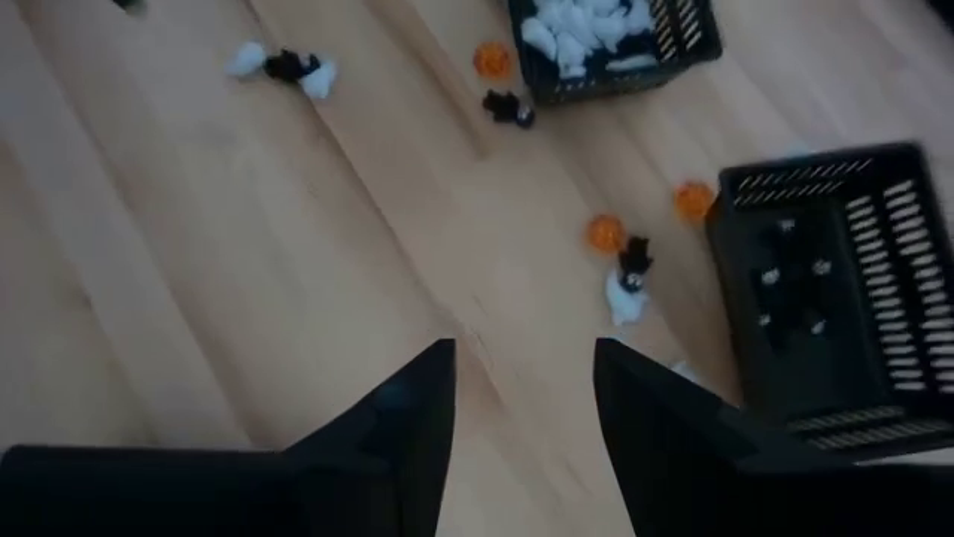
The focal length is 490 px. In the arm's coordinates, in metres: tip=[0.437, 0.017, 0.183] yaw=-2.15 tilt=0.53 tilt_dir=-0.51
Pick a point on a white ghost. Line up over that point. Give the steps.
White ghost: at (628, 303)
Spot straight below the gripper: (508, 354)
Error right in the image ~ 0.071 m
Error up in the image ~ 0.030 m
Image right, in the arm's axes = (cos(yaw), sin(yaw)) = (cos(-2.15), sin(-2.15)) = (-0.547, -0.837)
Image up, in the arm's axes = (-sin(yaw), cos(yaw)) = (0.837, -0.547)
Move = error right * image right + error up * image up = 0.071 * (-0.547, -0.837) + 0.030 * (0.837, -0.547) = (-0.014, -0.076) m
Target = tip + move = (0.437, 0.017) + (-0.014, -0.076) = (0.423, -0.059) m
Length of the move = sqrt((-0.014)**2 + (-0.076)**2) = 0.077 m
Lined up before the move (within 0.02 m)? 0.077 >= 0.02, so no
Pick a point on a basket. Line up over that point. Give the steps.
Basket: at (853, 385)
Spot straight below the gripper: (508, 354)
Error right in the image ~ 0.205 m
Error up in the image ~ -0.019 m
Image right, in the arm's axes = (cos(yaw), sin(yaw)) = (cos(-2.15), sin(-2.15)) = (-0.547, -0.837)
Image up, in the arm's axes = (-sin(yaw), cos(yaw)) = (0.837, -0.547)
Move = error right * image right + error up * image up = 0.205 * (-0.547, -0.837) + (-0.019) * (0.837, -0.547) = (-0.128, -0.161) m
Target = tip + move = (0.437, 0.017) + (-0.128, -0.161) = (0.309, -0.144) m
Length of the move = sqrt((-0.128)**2 + (-0.161)**2) = 0.206 m
Lined up before the move (within 0.02 m)? 0.206 >= 0.02, so no
